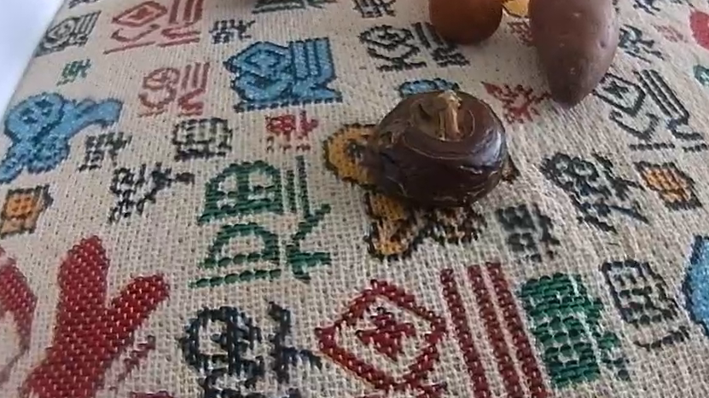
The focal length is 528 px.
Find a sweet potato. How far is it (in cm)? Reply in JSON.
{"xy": [573, 33], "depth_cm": 17.3}
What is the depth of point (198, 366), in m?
0.122
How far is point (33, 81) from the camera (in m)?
0.196
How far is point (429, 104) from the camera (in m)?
0.147
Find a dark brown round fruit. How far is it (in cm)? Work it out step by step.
Location: (441, 147)
Opposite edges: (361, 151), (507, 147)
Size in pixels = √((507 - 361)² + (151 - 147)²) = 146 px
Physical size ≈ 4.2 cm
Distance = focal length × physical size / size in pixels = 528 × 4.2 / 146 = 15.2 cm
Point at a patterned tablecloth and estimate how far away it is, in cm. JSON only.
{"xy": [393, 357], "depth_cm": 12.6}
